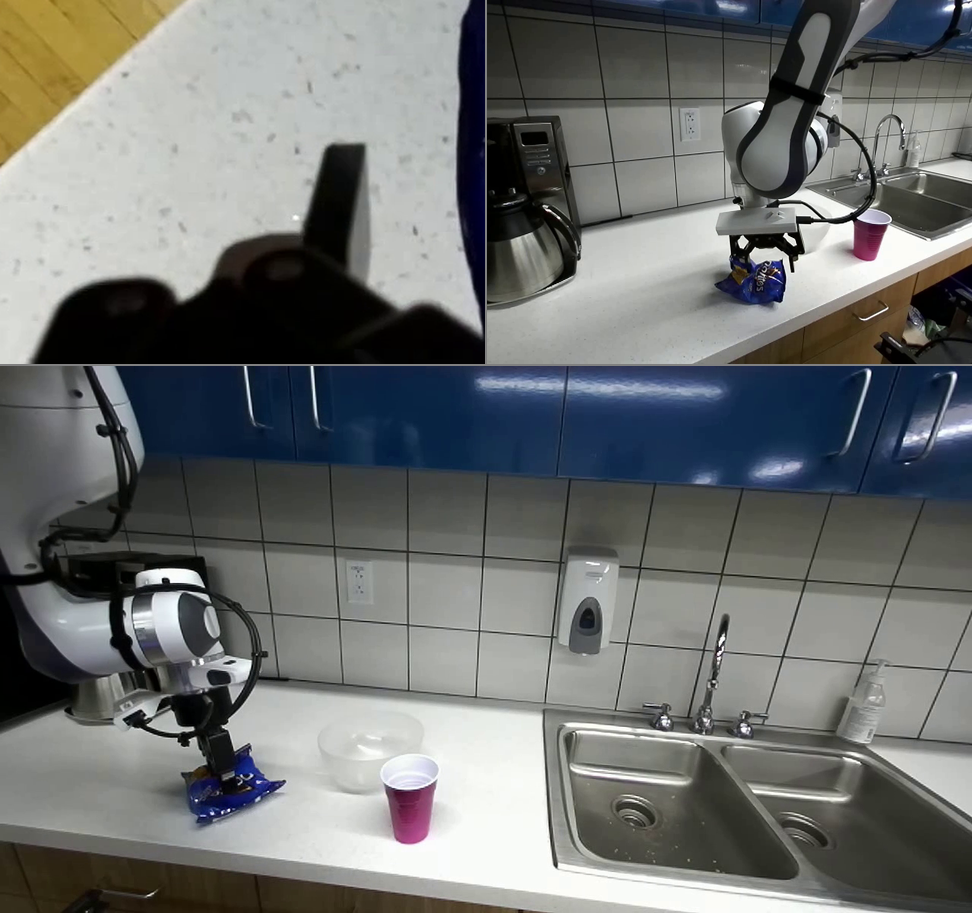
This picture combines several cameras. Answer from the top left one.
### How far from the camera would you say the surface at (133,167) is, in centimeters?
26.5 centimeters

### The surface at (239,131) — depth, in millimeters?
247 millimeters

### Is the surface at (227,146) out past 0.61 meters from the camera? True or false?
false

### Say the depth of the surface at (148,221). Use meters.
0.273 meters

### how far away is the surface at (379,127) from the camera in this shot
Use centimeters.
23.1 centimeters

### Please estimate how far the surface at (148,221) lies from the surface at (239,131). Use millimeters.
43 millimeters

